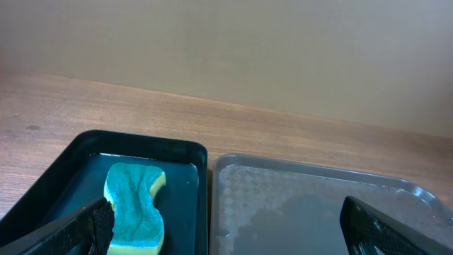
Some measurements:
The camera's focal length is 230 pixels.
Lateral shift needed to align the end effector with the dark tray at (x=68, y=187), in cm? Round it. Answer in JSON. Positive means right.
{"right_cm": -20}
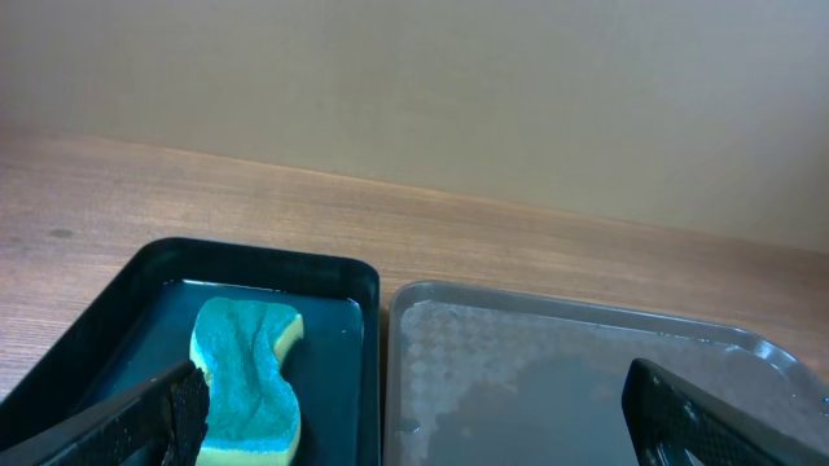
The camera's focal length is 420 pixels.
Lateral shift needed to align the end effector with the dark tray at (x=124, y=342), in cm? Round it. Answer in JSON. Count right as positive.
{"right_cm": -20}
